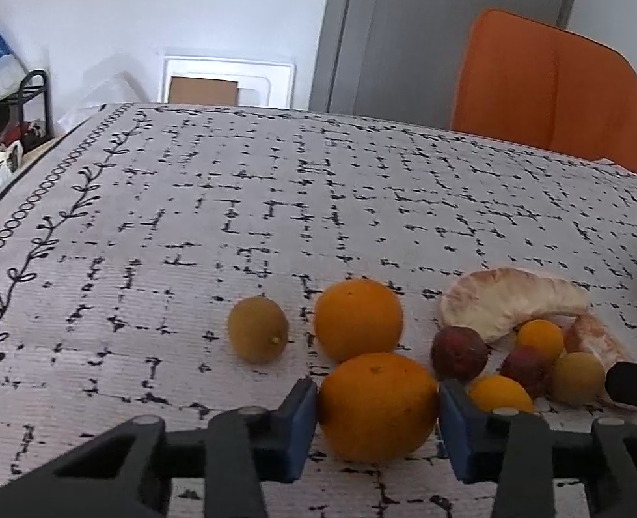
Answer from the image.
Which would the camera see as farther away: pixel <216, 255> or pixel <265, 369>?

pixel <216, 255>

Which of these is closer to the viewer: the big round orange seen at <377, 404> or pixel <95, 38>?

the big round orange seen at <377, 404>

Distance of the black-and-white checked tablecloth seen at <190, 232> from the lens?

0.268 m

